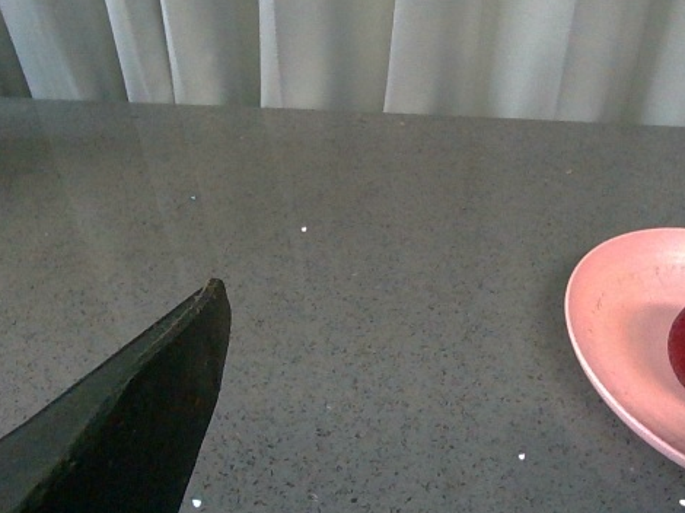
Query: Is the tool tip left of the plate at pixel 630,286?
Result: yes
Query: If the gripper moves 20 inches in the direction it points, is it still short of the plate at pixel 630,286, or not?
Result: no
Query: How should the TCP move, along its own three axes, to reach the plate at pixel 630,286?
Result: right 6.7 inches / down 9.0 inches / forward 10.8 inches
